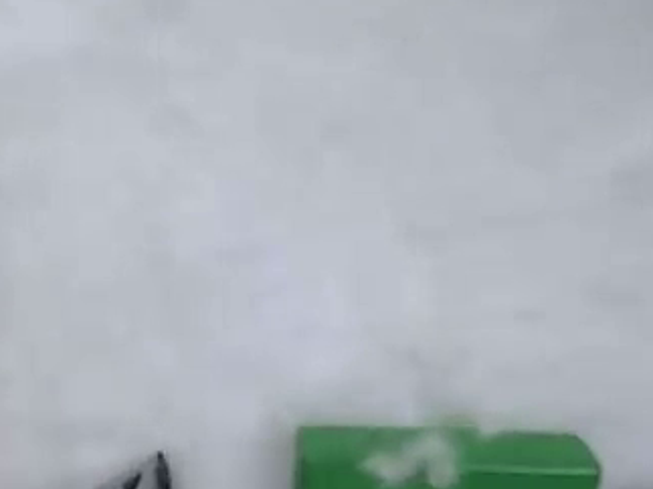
1. how far away is the point at (205, 427) from the camera in this shot
0.113 m
2. Please verify whether the lens is less than 0.082 m from the point at (257, 308). Answer yes or no.
no
3. does the point at (356, 211) sit further than 0.05 m away from the lens
Answer yes or no.
yes
4. From the camera, how far is the point at (346, 37)?
0.099 m
5. camera to the point at (73, 7) distance pls
0.096 m
6. How far into the scene is the point at (599, 306), counting from the camera?
0.111 m
7. Could you tell me how far apart the point at (346, 37) and the point at (205, 427) really are?
0.050 m
